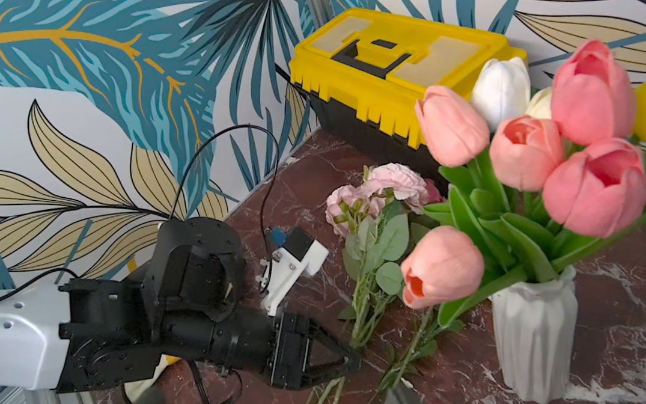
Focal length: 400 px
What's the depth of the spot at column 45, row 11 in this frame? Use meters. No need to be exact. approx. 0.50 meters
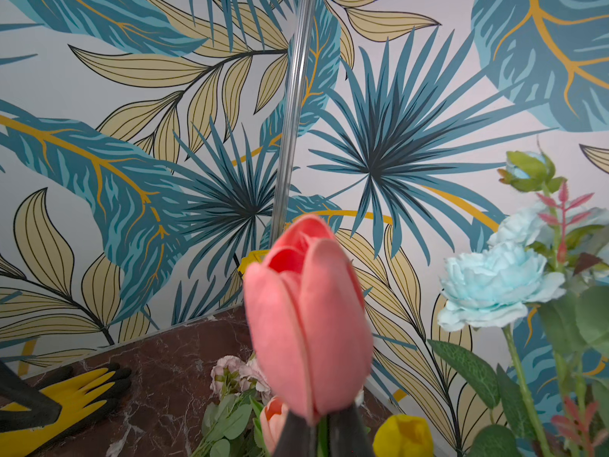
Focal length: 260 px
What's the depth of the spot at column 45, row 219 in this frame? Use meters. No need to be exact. approx. 0.52 meters
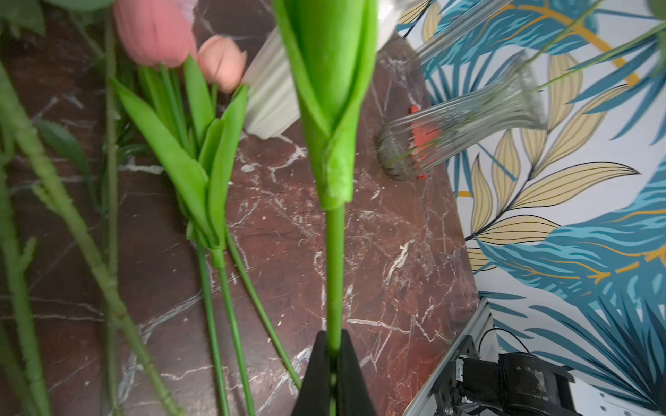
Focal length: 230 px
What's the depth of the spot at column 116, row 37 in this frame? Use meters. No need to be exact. approx. 0.14 meters
